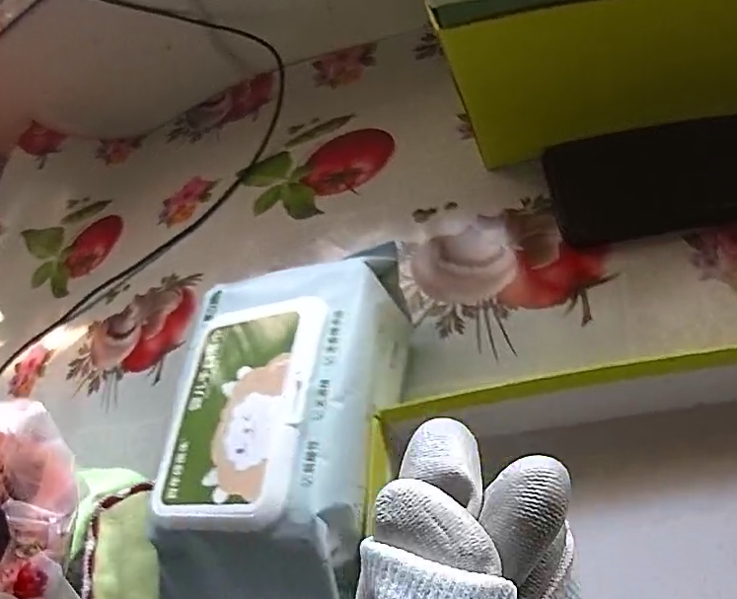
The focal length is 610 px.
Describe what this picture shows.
A pack of wipes with a cartoon sheep on its label sits on a patterned tablecloth, surrounded by yellow-green boxes, a dark flat object, a thin cable and gloved fingertips.
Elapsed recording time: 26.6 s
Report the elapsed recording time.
The elapsed recording time is 26.6 s.
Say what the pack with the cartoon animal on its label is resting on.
The pack is resting on a tablecloth printed with fruit and vegetables.
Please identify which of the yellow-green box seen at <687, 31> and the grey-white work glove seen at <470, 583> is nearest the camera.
grey-white work glove
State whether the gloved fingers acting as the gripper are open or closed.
Closed, or nearly so
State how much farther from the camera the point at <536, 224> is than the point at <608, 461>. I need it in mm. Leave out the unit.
92
